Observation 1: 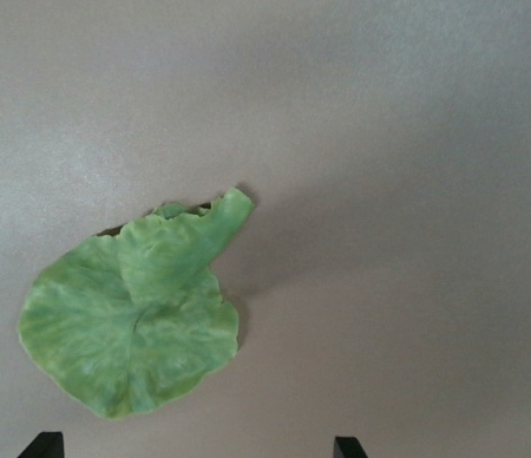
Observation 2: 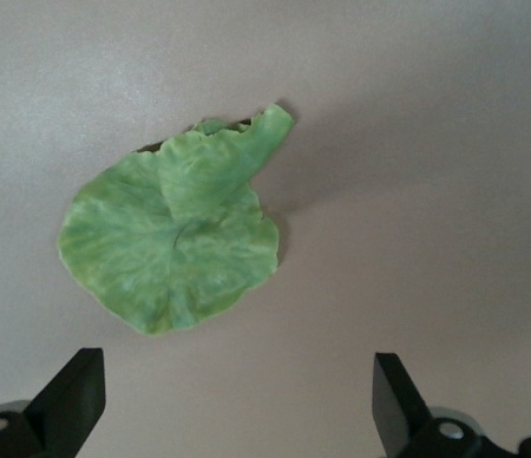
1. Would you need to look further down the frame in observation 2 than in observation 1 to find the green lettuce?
no
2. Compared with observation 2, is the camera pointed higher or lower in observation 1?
higher
